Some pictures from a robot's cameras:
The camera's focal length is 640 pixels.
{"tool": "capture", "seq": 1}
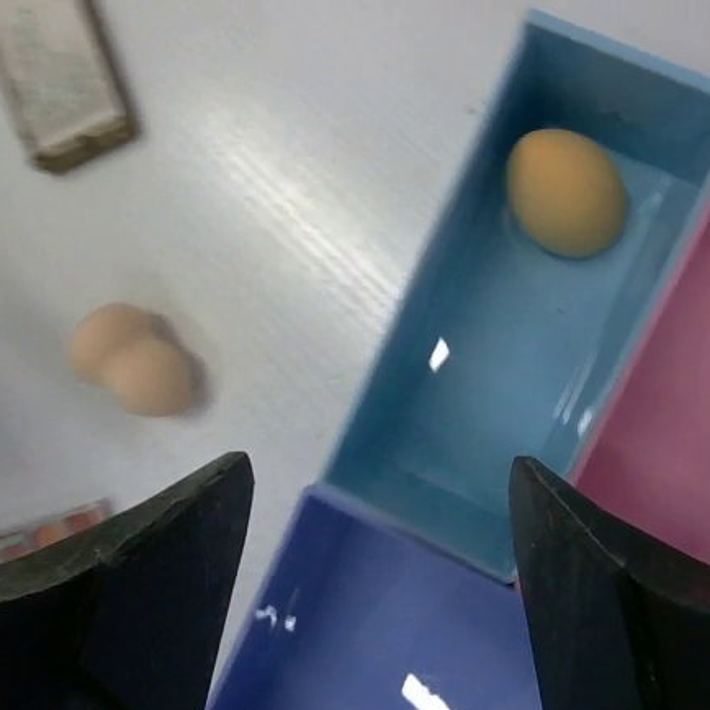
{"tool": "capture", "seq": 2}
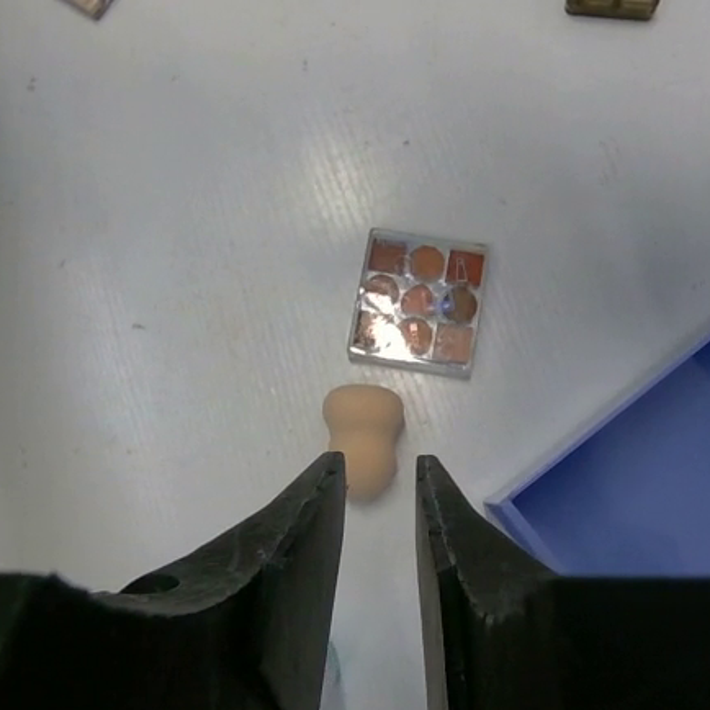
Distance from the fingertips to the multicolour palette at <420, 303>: 0.204 m.
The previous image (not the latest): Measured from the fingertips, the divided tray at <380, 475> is 0.110 m away.
